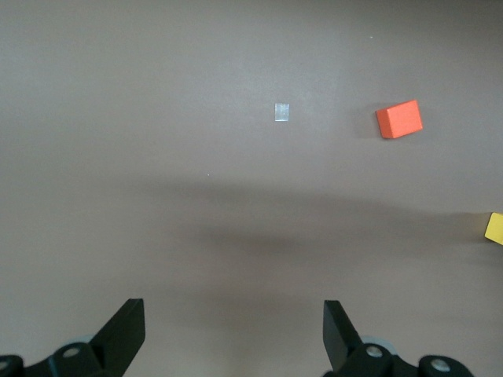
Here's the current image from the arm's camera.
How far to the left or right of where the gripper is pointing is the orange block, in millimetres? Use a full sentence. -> Taken left-right from the claw, the orange block is located 242 millimeters to the right.
